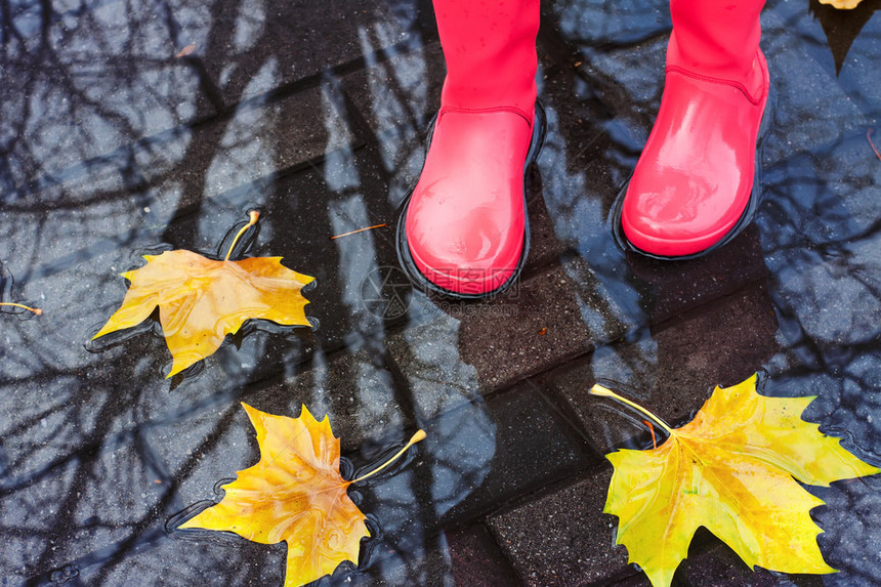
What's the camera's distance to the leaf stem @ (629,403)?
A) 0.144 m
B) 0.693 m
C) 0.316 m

B

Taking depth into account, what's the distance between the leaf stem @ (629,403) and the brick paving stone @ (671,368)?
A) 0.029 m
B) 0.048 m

B

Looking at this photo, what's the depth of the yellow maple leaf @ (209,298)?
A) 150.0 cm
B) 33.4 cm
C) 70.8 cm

C

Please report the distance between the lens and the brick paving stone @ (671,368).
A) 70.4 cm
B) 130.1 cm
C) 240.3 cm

A

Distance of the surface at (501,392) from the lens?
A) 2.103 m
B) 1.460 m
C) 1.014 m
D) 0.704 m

D

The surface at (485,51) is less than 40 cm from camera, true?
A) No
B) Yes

A

